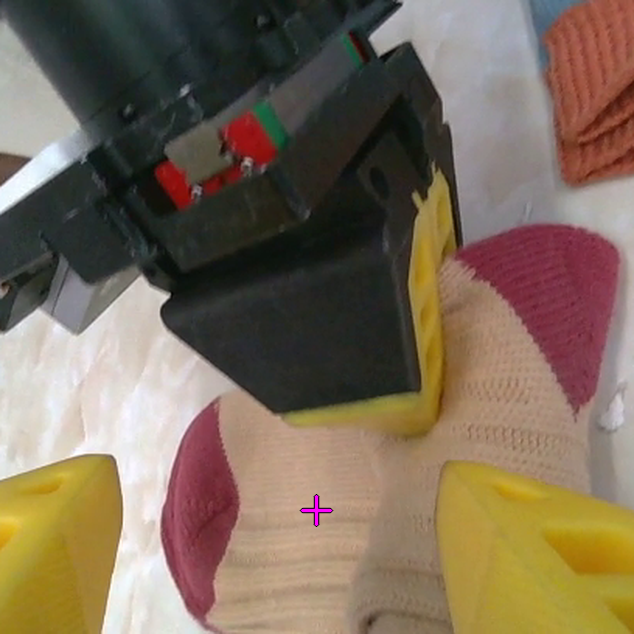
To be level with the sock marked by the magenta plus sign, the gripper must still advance six centimetres.
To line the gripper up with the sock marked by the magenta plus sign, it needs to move one centimetre right.
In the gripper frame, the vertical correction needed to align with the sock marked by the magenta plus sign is seven centimetres down.
